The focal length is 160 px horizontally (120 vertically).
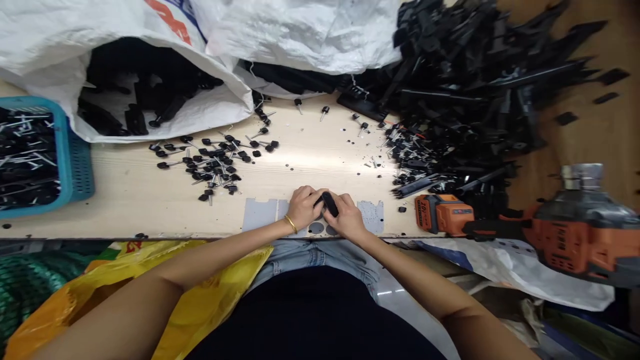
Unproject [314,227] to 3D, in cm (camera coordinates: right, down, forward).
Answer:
(-0.9, 13.5, 35.6)

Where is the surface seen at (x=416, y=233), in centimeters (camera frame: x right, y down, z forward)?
(24.0, 16.5, 38.3)

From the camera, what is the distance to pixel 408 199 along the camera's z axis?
391 millimetres

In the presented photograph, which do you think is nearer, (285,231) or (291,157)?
(285,231)

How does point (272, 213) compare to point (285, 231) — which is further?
point (272, 213)

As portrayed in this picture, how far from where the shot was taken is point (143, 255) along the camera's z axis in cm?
30.8

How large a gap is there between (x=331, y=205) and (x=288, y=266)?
188 millimetres

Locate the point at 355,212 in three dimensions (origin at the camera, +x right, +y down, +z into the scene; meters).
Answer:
(0.072, 0.075, 0.302)

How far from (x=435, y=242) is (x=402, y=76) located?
2.441 ft

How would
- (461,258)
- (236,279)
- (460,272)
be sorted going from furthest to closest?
(460,272) → (461,258) → (236,279)

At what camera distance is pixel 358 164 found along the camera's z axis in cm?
38.0

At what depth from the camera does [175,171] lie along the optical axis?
331 mm

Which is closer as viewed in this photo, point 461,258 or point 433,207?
point 433,207

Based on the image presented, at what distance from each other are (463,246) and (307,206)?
2.018ft

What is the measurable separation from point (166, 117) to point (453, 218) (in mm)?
634

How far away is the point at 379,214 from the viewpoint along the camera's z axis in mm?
374

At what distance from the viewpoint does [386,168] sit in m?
0.389

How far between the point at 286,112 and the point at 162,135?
0.857 feet

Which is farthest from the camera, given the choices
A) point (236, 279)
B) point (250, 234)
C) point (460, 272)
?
point (460, 272)

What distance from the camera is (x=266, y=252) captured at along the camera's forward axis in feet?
1.059

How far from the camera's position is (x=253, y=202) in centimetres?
34.5

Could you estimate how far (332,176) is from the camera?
14.64 inches

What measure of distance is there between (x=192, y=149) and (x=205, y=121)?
0.270ft
